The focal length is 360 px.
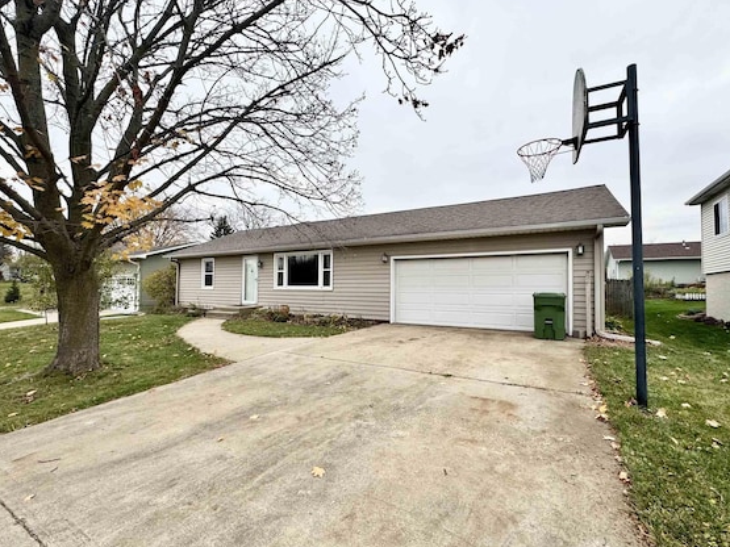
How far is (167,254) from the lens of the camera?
1766 cm

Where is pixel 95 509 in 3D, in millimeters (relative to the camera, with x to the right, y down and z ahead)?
(-1729, 1514, 2196)

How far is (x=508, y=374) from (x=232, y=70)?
645 cm

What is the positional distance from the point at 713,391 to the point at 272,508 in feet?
17.5

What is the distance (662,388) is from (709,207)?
1320cm

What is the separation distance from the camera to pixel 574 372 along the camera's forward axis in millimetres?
5232

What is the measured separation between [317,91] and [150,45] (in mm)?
2471

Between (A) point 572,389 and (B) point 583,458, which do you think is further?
(A) point 572,389

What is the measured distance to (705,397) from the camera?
13.8 ft

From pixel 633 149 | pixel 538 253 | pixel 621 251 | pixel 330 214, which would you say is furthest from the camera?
pixel 621 251

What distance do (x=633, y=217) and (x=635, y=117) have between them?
1052 mm

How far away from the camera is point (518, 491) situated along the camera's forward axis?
94.2 inches

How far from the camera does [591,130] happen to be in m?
4.36

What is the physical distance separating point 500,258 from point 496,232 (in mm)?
759

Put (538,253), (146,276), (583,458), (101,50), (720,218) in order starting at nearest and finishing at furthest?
(583,458) → (101,50) → (538,253) → (720,218) → (146,276)

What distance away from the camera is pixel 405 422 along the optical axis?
3.52m

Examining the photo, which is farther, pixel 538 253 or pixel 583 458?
pixel 538 253

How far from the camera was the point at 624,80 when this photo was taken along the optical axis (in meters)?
4.00

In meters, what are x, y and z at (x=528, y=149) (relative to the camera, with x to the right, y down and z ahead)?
(2.38, -1.82, 5.39)

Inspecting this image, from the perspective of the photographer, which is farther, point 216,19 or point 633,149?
point 216,19

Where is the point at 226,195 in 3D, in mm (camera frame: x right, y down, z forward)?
(-2515, -1406, 6417)

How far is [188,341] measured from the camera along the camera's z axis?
8348 millimetres

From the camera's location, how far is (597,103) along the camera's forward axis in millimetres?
4207
